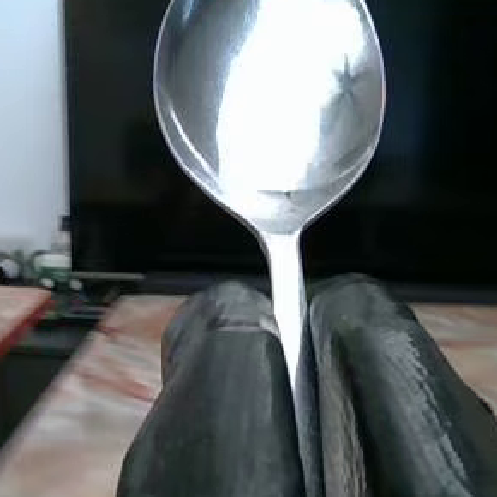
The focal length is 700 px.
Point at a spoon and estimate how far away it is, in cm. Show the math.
Position in the image: (269, 77)
Endpoints: (208, 195), (384, 105)
Apparent span = √((384 − 208)² + (195 − 105)²) = 198 px
Physical span ≈ 3.4 cm
Depth = focal length × physical span / apparent span = 700 × 3.4 / 198 = 12.0 cm
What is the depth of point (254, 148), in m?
0.117
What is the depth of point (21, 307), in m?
0.882
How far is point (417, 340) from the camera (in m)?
0.078
